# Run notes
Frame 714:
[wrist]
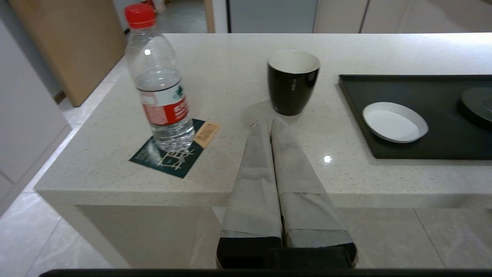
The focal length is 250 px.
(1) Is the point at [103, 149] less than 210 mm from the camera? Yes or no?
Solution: no
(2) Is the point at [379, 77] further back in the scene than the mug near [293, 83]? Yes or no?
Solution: yes
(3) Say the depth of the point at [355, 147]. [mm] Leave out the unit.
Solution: 413
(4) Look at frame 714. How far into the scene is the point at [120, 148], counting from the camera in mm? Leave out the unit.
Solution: 403
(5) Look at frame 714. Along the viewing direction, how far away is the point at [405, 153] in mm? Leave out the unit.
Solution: 390
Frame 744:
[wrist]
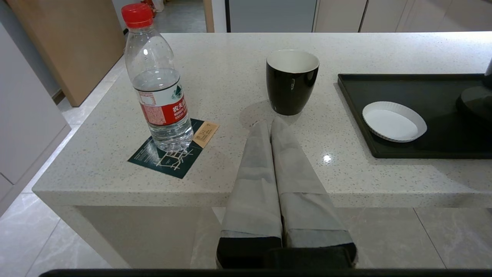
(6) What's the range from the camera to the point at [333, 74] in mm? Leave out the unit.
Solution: 583
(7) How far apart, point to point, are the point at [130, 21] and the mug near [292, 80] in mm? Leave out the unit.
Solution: 242
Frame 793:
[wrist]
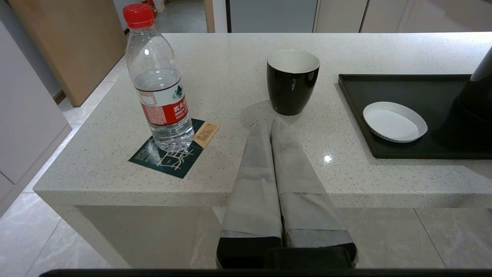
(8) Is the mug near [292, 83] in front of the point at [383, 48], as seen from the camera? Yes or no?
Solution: yes
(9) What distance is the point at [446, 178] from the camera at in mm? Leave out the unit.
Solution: 364
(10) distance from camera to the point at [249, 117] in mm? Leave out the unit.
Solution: 467
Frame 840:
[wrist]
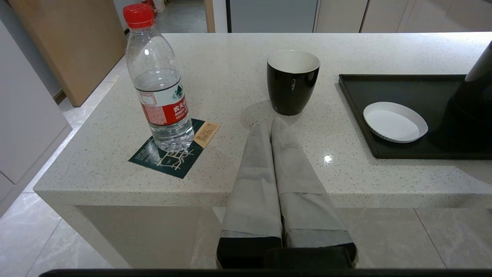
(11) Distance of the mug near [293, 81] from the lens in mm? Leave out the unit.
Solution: 406
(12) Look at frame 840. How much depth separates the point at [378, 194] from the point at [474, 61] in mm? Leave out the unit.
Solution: 268
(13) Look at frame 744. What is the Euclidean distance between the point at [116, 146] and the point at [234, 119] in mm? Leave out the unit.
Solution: 202
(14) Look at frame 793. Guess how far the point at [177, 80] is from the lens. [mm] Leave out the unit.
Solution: 332
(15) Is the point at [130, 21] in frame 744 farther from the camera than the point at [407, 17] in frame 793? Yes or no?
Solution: no
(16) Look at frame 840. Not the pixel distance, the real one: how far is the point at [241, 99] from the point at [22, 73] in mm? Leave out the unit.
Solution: 1312
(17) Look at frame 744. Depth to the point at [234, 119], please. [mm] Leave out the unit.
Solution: 462
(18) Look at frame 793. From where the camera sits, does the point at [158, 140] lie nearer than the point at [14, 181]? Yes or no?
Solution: yes
